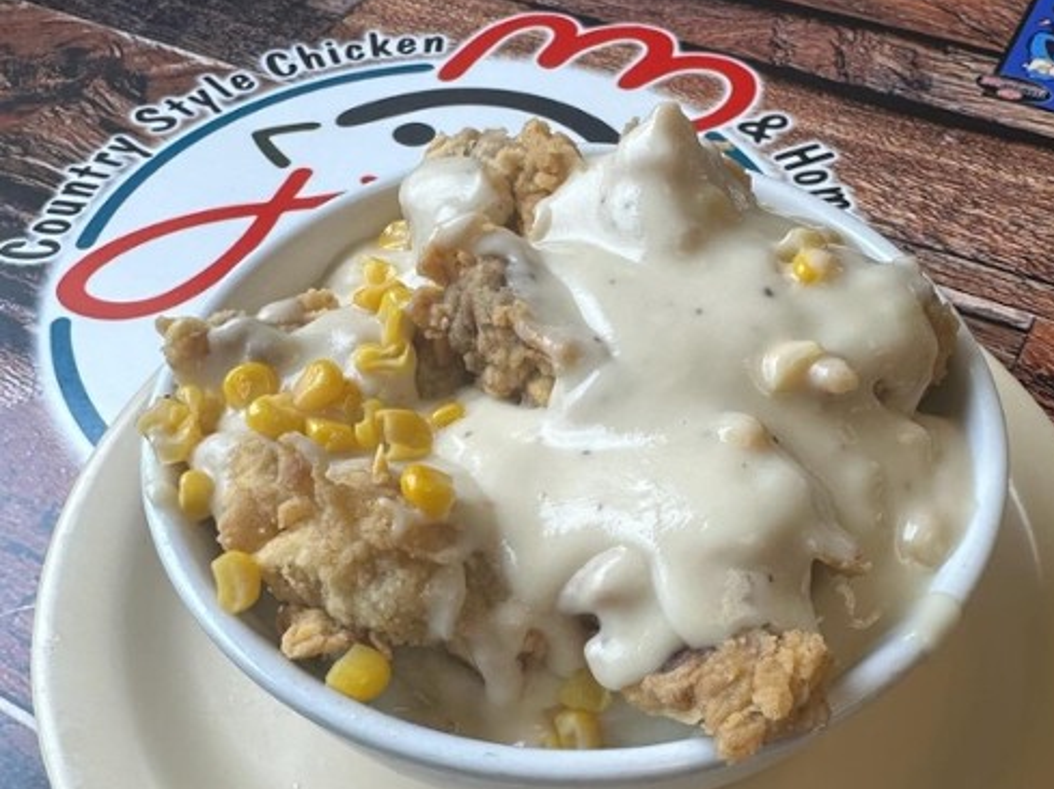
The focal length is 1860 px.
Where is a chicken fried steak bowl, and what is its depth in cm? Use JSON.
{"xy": [574, 466], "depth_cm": 35.4}
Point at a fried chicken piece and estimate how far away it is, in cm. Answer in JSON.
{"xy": [348, 552], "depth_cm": 34.4}
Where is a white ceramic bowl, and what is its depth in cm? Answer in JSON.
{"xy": [570, 766], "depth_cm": 32.6}
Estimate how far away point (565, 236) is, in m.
0.392
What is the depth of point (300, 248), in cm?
41.5
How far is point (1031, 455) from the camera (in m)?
0.437
